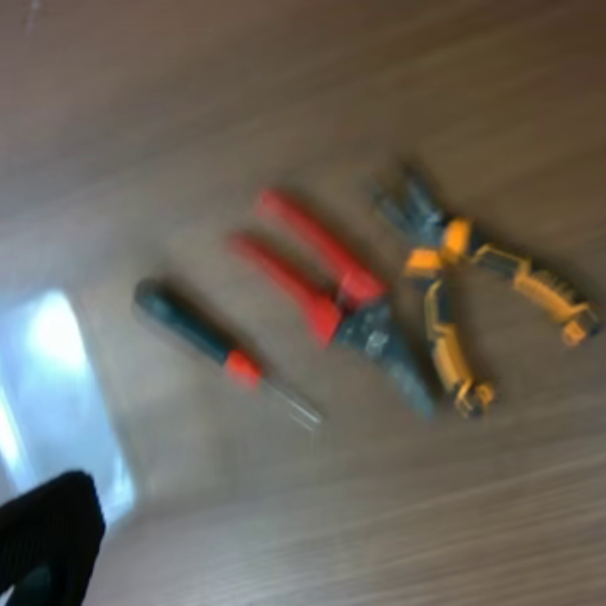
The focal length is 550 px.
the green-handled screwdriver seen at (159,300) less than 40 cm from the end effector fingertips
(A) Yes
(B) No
A

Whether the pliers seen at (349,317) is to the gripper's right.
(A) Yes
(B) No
B

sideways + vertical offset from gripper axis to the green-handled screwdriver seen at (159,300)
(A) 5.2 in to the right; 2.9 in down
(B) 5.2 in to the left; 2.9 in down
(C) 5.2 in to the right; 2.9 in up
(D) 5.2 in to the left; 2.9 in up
B

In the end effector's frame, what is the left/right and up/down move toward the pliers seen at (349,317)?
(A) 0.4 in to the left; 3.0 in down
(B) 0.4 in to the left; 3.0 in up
A

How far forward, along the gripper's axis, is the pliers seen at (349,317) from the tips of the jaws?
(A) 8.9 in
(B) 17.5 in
A

